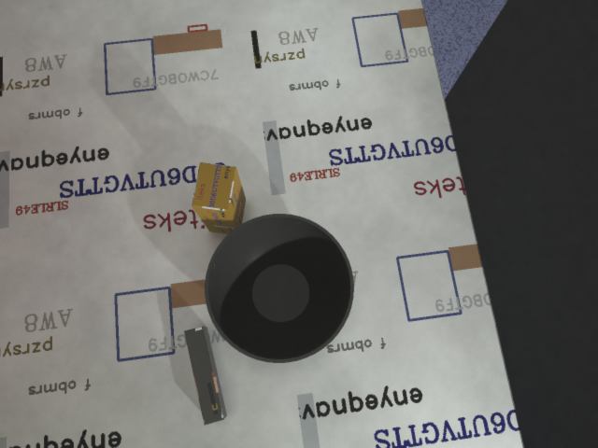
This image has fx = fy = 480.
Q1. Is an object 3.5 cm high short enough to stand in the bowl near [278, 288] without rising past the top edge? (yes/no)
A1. yes

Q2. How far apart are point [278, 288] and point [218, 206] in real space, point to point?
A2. approx. 11.0 cm

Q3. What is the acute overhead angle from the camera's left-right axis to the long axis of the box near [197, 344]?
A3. approx. 75°

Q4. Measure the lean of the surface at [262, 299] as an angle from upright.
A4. approx. 90°

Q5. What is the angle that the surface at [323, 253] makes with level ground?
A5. approx. 62°

